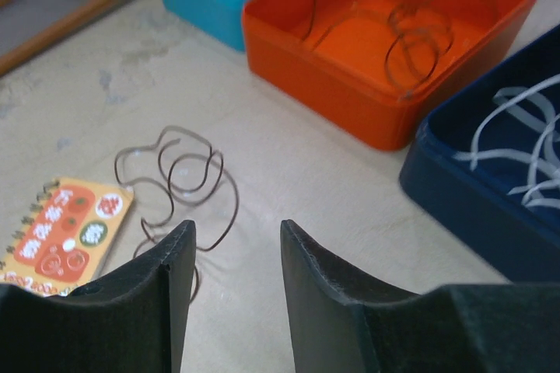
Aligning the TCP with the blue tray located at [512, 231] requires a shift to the right.
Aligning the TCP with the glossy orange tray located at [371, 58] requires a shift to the right.
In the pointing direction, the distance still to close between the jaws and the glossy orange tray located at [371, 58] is 22.4 cm.
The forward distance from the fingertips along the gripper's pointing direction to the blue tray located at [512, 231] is 1.4 cm.
